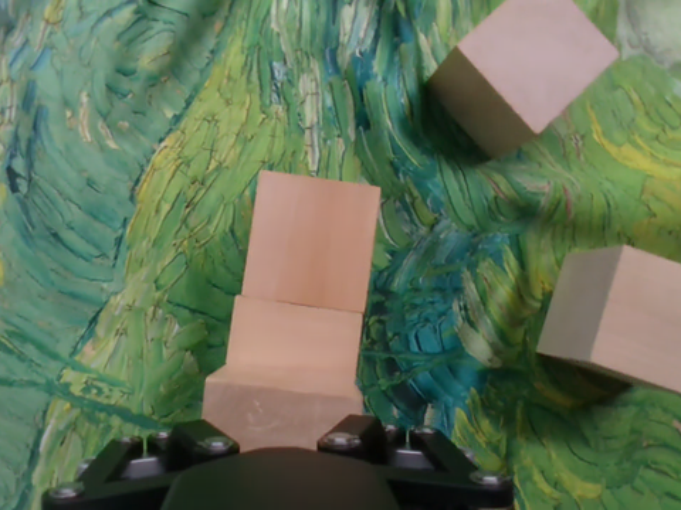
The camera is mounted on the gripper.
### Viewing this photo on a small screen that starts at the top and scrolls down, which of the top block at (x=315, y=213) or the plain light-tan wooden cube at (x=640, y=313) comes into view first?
The top block.

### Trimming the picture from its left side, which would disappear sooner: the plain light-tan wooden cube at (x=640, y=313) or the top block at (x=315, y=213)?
The top block.

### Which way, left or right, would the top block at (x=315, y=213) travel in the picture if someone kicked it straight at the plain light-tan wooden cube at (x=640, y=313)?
Right.

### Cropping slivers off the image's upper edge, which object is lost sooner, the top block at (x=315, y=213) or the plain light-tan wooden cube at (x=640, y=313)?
The top block.

